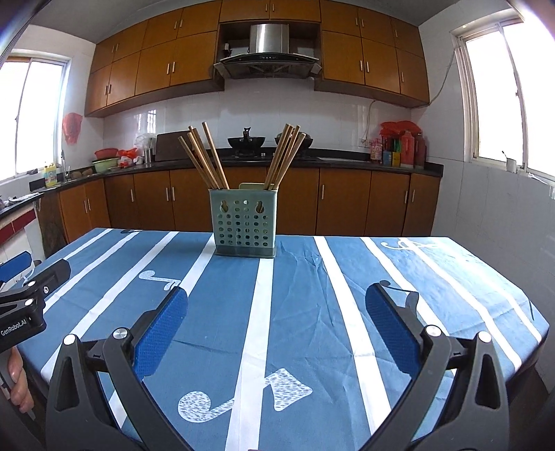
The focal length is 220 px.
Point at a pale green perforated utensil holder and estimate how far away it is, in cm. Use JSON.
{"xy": [243, 213], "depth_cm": 40.9}
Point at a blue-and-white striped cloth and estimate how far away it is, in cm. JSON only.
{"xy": [278, 357], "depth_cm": 21.2}
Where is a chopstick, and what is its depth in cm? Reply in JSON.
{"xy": [182, 141], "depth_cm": 33.1}
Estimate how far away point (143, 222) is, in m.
1.599
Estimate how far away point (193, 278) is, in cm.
35.7
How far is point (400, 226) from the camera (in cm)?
162.7
